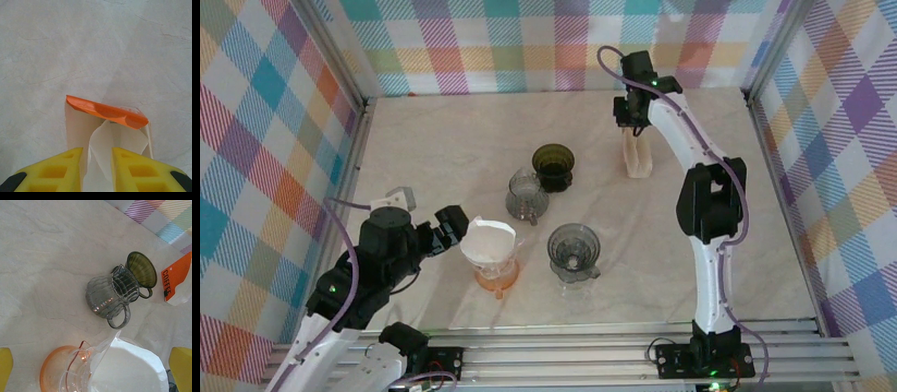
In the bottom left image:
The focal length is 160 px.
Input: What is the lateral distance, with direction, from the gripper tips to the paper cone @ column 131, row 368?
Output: right 2.0 in
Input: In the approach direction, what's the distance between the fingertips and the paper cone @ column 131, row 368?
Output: 2.6 in
